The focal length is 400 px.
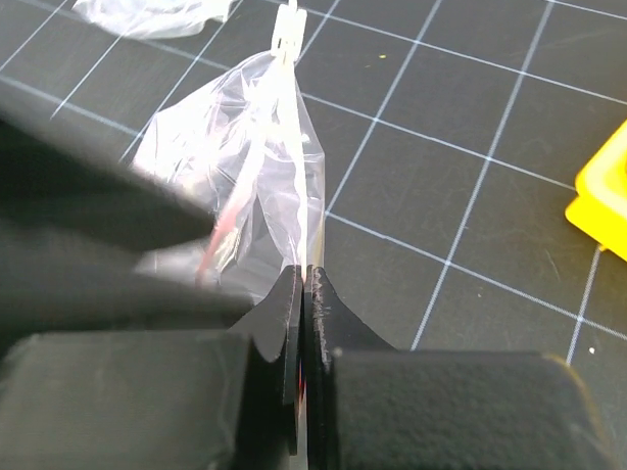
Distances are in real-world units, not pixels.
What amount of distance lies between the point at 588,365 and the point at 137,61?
50.6 centimetres

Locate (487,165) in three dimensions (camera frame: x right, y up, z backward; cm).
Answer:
(15.5, 6.2, -35.4)

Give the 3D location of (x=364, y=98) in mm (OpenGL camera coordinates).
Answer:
(50, 134, -391)

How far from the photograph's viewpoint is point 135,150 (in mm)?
389

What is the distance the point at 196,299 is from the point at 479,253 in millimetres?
277

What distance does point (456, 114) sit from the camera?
376mm

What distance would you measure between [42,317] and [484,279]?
0.308 meters

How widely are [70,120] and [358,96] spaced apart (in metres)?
0.298

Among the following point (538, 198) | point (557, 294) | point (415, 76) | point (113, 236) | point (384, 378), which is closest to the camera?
point (384, 378)

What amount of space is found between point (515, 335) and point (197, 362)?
1.032 feet

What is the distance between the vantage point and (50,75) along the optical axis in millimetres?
435

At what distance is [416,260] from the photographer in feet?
1.074

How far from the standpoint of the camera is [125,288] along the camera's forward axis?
0.083 meters

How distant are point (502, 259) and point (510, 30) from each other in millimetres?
252

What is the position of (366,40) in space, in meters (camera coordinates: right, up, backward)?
(0.056, 0.206, -0.419)

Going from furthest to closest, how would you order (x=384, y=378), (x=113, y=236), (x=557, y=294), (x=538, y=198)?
(x=538, y=198)
(x=557, y=294)
(x=113, y=236)
(x=384, y=378)

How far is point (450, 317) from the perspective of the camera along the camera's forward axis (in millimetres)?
309

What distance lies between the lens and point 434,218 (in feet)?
1.115

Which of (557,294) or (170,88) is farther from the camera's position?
(170,88)

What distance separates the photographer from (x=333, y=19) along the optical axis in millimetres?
433

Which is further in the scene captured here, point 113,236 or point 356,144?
point 356,144

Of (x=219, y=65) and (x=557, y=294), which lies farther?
(x=219, y=65)

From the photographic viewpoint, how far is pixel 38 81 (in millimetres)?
433
